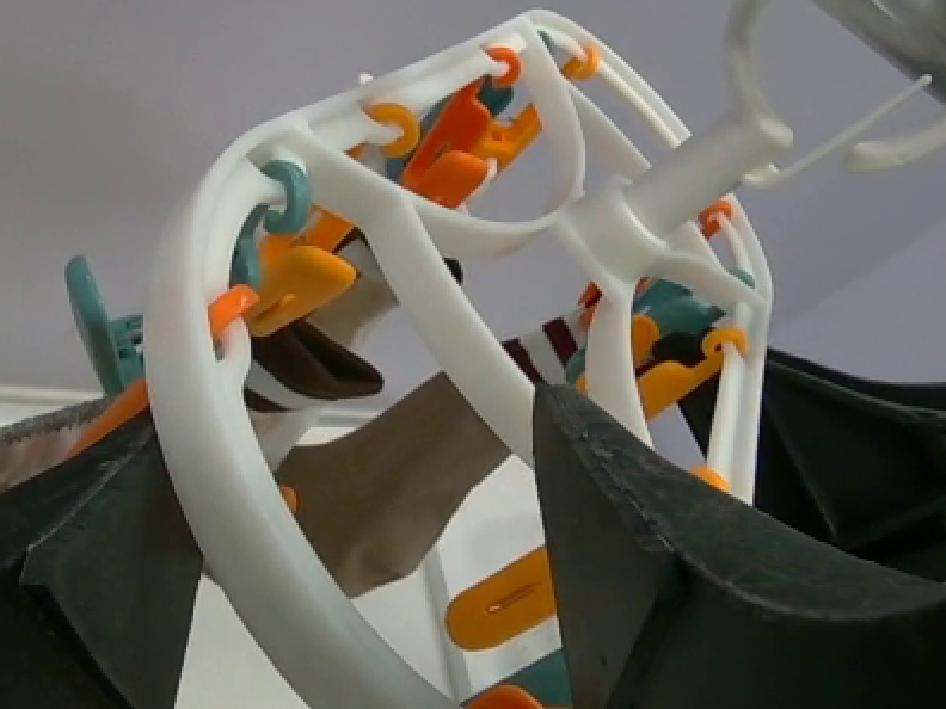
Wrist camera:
Question: Tell me the distance between the camera and the orange clip located at (304,278).
Answer: 16.3 cm.

Question: Relative to the gripper, how far over to the left or right is the orange clip located at (304,278)?
Answer: 1.3 cm to the left.

